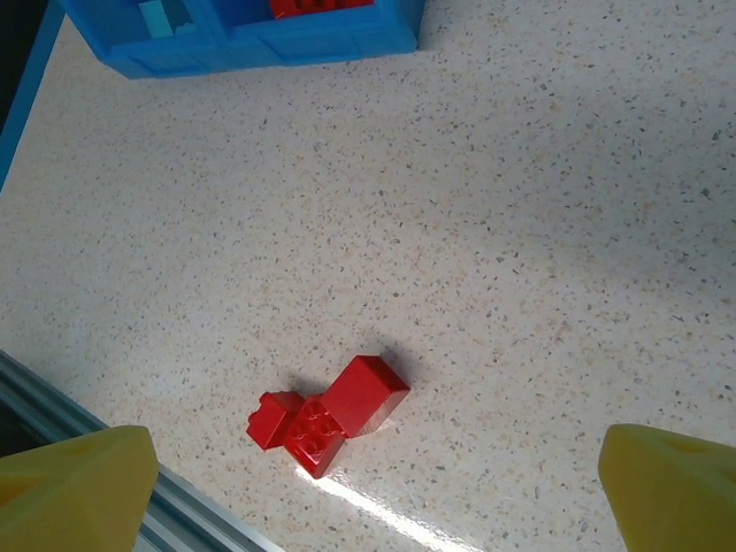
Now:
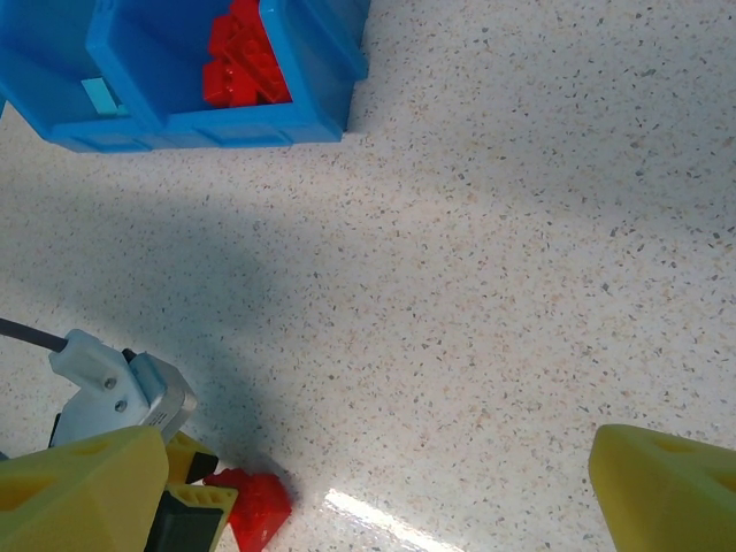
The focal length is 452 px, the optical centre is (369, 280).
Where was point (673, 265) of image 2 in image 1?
out of view
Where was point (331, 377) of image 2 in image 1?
[396, 295]
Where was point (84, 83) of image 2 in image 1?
[141, 6]
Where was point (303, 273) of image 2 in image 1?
[367, 191]
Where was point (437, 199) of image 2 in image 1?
[516, 111]
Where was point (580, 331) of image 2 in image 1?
[675, 239]
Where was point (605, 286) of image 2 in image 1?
[705, 192]
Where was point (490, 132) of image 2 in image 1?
[577, 41]
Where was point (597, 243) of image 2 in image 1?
[697, 147]
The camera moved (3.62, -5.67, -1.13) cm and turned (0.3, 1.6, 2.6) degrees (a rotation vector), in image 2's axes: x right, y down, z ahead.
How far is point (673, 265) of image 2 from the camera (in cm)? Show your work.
Same point in image 1: out of view, so can't triangulate
Depth by eye ~ 23.9 cm
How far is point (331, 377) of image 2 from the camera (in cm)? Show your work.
Same point in image 1: (396, 295)
Lens distortion: small
Corrected for the turn = (396, 295) rotated by (-0.3, -1.6, -2.6) degrees = (384, 296)
Disparity in y = 296 - 377 = -81 px
Pixels from centre = 296 - 280 = 16 px
Depth = (focal length * move down - pixels from centre * move ahead) / disparity = (452 * (-5.67) - 16 * (-1.13)) / (-81) = (-2562.84 - (-18.08)) / (-81) = -2544.76 / (-81) = 31.4 cm
